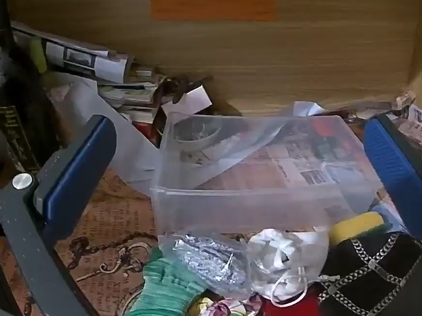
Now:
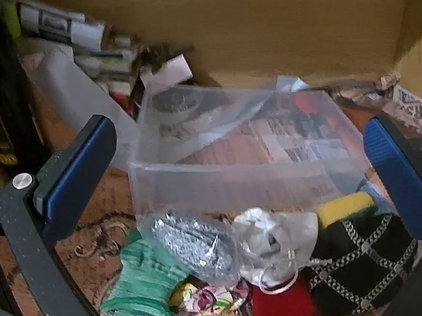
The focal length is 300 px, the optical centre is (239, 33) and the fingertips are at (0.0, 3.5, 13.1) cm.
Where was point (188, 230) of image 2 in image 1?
[205, 248]
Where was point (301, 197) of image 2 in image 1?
[315, 218]
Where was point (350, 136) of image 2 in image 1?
[363, 157]
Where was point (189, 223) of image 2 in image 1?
[207, 242]
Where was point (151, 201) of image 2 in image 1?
[173, 223]
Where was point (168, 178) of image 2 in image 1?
[190, 202]
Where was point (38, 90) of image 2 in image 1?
[65, 120]
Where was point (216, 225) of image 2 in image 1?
[232, 244]
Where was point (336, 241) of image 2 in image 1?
[344, 259]
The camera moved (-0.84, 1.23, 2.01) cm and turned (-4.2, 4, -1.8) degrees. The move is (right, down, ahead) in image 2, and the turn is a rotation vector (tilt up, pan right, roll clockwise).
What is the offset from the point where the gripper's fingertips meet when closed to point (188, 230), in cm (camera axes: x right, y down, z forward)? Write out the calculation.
Match in image 1: (205, 248)
Lens distortion: too large to triangulate
Depth by eye ≈ 19.2 cm
Right of the camera ≈ -4.0 cm
Down from the camera ≈ 15.1 cm
From the fingertips = (right, down, depth) - fingertips = (-4.0, 15.1, 19.2) - (0.0, 3.5, 13.1) = (-4.0, 11.6, 6.1) cm
Between the fingers? no
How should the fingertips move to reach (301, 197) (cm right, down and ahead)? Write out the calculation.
Match in image 1: (315, 218)
Lens distortion: too large to triangulate
Depth by eye ≈ 28.4 cm
Right of the camera ≈ 6.7 cm
Down from the camera ≈ 17.8 cm
From the fingertips = (right, down, depth) - fingertips = (6.7, 17.8, 28.4) - (0.0, 3.5, 13.1) = (6.7, 14.3, 15.3) cm
Between the fingers? no
